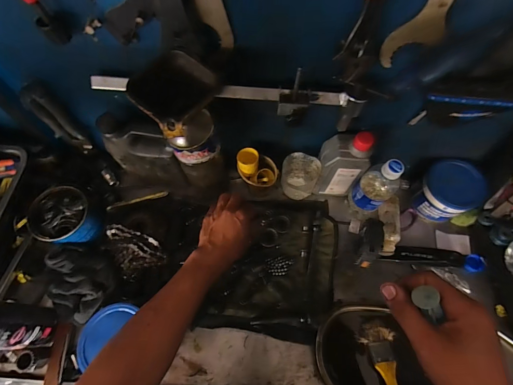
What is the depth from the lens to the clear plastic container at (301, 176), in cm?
59.4
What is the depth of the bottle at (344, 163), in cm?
56.0
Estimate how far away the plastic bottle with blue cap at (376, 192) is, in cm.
55.7
